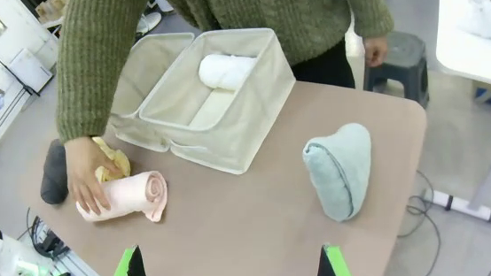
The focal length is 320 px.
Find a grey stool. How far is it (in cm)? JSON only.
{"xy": [404, 66], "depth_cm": 120.2}
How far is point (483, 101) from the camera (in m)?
1.34
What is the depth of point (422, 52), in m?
1.21
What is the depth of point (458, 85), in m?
1.48
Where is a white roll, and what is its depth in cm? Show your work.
Location: (225, 72)
Opposite edges: (225, 89), (228, 55)
Size in the image = √((228 − 225)² + (89 − 55)²) = 34 px
Actual size ≈ 8.0 cm
Depth = focal length × actual size / size in the image = 320 × 8.0 / 34 = 75.3 cm
